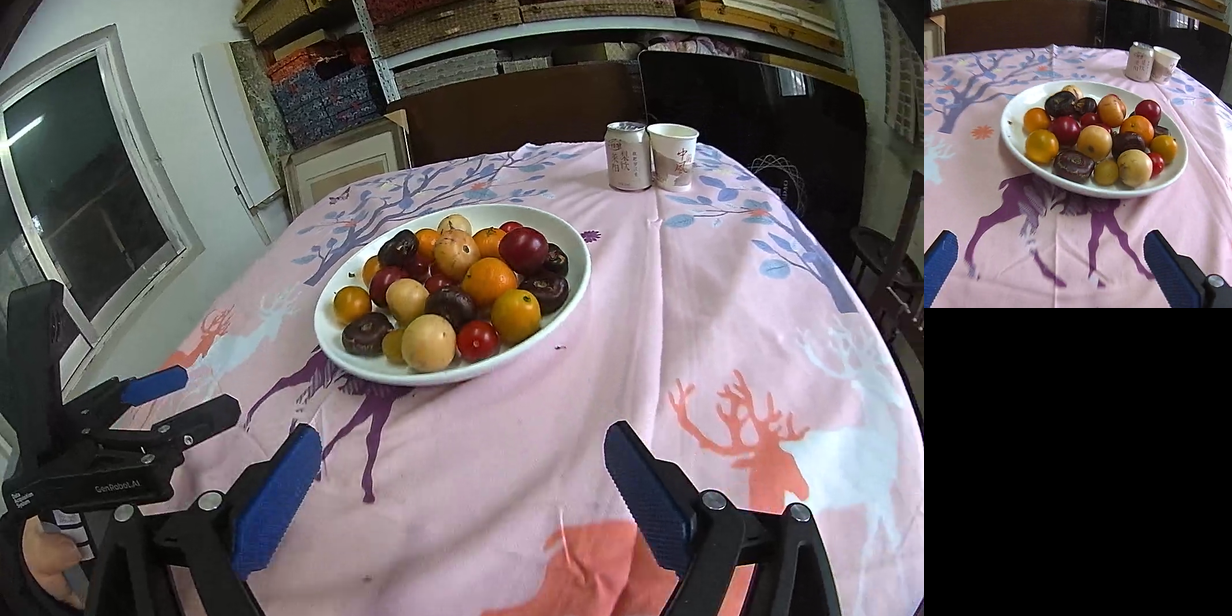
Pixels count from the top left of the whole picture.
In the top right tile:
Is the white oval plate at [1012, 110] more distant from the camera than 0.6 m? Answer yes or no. no
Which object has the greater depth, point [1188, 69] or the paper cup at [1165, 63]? point [1188, 69]
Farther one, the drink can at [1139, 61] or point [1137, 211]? drink can at [1139, 61]
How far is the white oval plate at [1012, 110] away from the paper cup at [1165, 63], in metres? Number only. 0.411
